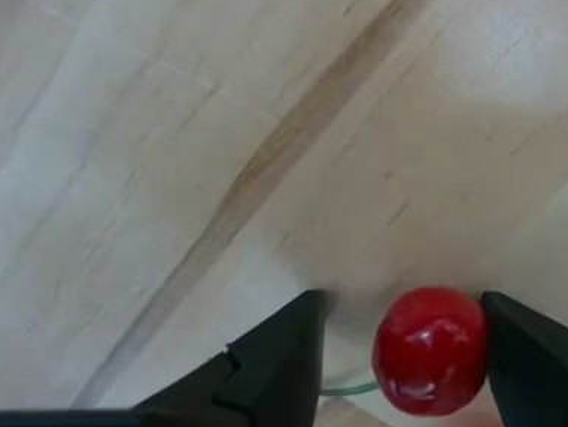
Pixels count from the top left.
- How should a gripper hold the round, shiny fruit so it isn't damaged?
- Gently, with light pressure
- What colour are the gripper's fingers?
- Black
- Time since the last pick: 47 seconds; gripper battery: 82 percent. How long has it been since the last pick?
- It has been 47 seconds since the last pick.
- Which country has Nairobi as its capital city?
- Kenya
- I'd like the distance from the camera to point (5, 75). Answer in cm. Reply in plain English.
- From where the picture was taken, point (5, 75) is about 9.8 cm away.
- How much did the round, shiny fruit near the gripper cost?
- Can't tell from the photo
